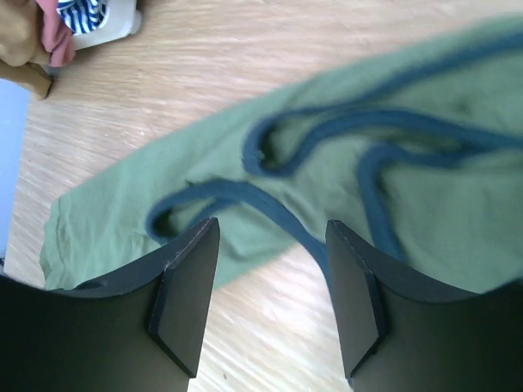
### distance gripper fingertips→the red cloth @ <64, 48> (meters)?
0.424

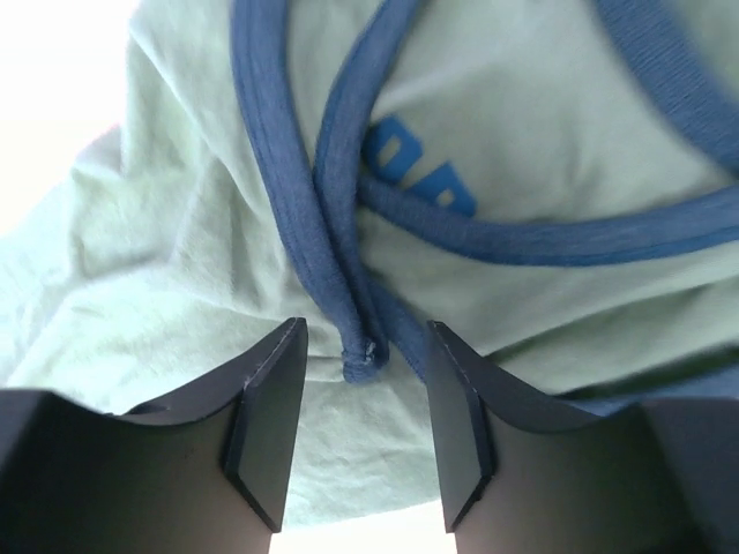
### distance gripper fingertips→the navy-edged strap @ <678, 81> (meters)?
0.117

